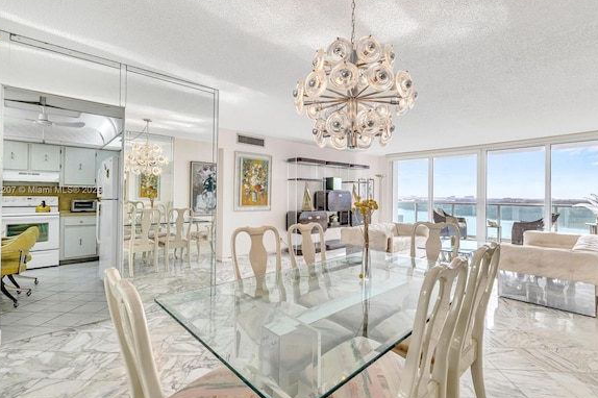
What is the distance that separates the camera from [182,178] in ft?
11.3

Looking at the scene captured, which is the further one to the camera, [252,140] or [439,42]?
[252,140]

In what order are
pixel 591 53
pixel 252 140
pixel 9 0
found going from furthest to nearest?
1. pixel 252 140
2. pixel 591 53
3. pixel 9 0

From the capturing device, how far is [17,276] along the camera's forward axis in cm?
288

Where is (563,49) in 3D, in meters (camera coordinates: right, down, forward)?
(2.11, -1.20, 2.36)

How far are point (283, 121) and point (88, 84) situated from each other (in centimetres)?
261

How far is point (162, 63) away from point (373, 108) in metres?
1.98

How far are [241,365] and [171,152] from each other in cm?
279

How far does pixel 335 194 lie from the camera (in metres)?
7.35

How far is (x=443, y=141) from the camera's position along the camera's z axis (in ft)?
20.7

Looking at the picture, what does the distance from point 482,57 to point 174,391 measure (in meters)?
3.42

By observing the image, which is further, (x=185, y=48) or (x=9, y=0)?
(x=185, y=48)

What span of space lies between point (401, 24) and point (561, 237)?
449 cm

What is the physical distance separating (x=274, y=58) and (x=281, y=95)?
0.98 meters

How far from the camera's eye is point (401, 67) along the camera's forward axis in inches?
109

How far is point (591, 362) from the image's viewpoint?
226 centimetres

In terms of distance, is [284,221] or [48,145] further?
[284,221]

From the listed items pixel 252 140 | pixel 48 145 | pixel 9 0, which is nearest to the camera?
pixel 9 0

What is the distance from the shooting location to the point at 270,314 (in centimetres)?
172

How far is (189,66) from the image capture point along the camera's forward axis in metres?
2.82

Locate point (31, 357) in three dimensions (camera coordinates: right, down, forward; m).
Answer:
(-1.97, 1.17, 2.29)

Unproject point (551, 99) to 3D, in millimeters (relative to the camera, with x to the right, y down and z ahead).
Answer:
(3033, -1197, 3562)

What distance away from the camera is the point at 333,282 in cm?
230
